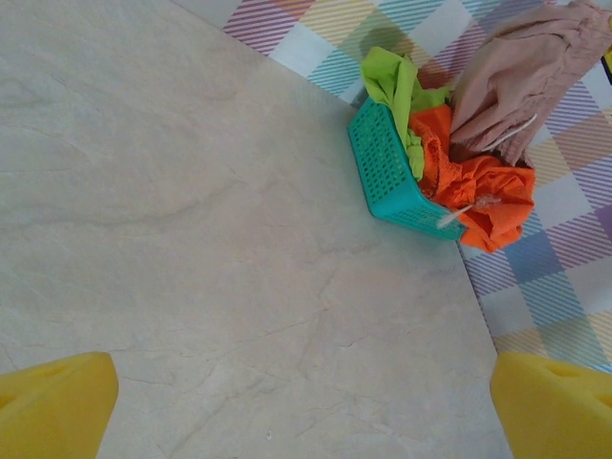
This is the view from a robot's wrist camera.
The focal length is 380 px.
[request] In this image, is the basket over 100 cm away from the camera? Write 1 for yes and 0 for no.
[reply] 0
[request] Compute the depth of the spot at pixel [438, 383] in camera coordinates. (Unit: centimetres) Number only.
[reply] 55.6
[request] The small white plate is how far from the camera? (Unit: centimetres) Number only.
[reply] no small white plate in view
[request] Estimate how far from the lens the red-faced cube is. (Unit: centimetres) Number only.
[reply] no red-faced cube in this image
